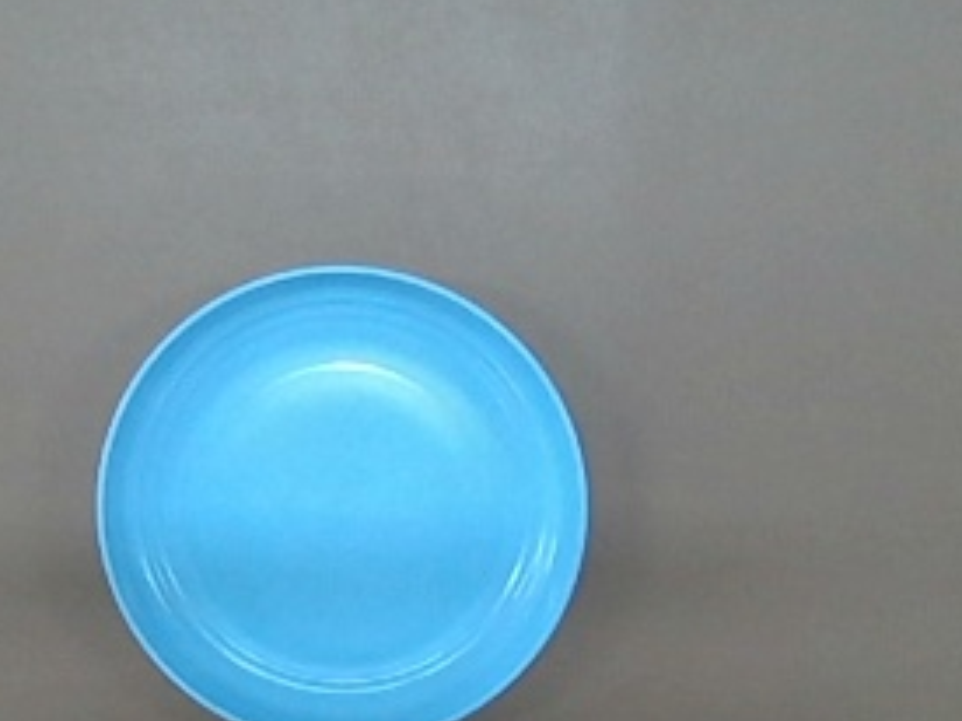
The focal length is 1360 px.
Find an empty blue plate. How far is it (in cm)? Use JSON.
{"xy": [348, 509], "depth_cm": 56.6}
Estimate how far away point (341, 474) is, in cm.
56.3
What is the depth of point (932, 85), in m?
0.531
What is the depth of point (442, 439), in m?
0.559
